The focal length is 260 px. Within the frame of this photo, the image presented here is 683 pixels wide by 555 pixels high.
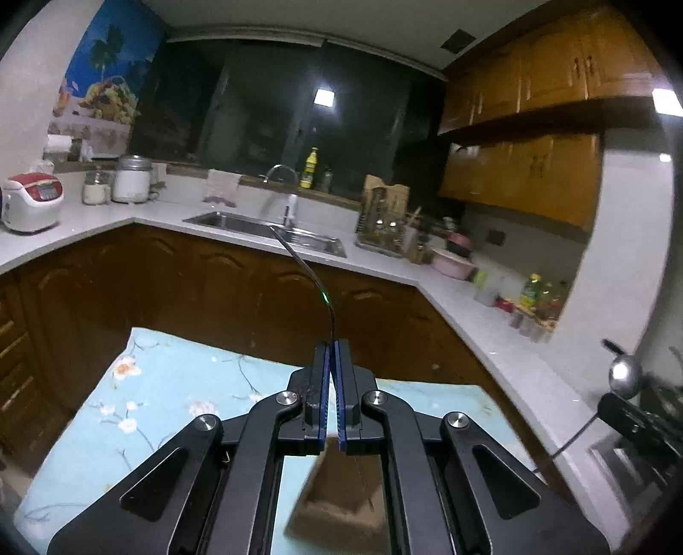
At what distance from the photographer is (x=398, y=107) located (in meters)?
1.54

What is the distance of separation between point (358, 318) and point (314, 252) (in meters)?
0.37

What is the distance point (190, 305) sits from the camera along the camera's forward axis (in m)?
1.17

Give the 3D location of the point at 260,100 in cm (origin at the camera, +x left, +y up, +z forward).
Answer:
(47.9, 125.4, 148.7)

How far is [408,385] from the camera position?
509 mm

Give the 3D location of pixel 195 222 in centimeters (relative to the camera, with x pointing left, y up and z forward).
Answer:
(66.2, 28.9, 116.8)

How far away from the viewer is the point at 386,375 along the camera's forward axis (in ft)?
4.17

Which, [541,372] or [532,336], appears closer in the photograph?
[541,372]

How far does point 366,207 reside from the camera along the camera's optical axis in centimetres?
142.2

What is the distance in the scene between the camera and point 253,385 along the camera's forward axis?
40.9 cm

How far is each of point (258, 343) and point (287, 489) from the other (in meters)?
1.05

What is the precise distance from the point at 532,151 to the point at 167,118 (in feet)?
7.57

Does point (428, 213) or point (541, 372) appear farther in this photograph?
point (428, 213)

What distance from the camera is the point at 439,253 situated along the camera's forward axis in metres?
1.48

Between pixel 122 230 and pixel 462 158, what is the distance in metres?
1.95

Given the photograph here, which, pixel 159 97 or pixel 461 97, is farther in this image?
pixel 159 97

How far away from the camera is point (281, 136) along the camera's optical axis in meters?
1.57

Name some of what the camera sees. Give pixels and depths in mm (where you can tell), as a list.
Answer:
- metal fork (307,269)
- light blue floral cloth (162,384): 335 mm
